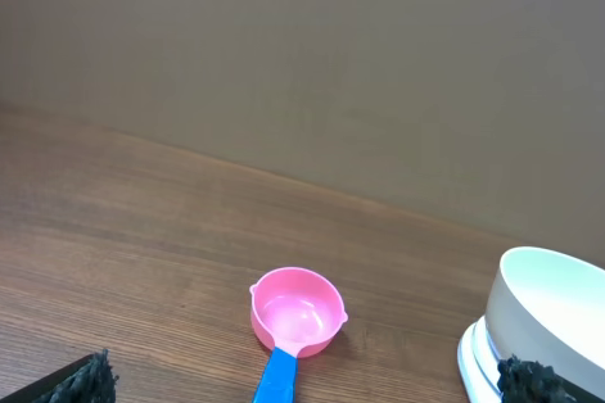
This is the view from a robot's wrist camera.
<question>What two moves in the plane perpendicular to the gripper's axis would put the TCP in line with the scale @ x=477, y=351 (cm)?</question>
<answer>right 13, down 16</answer>
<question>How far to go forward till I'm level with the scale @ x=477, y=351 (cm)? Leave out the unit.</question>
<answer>19</answer>
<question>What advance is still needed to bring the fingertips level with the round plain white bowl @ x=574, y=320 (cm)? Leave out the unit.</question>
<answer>24</answer>
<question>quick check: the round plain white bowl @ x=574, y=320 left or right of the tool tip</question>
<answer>right</answer>
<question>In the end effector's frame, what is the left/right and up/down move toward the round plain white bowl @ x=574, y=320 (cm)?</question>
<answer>right 24, down 17</answer>
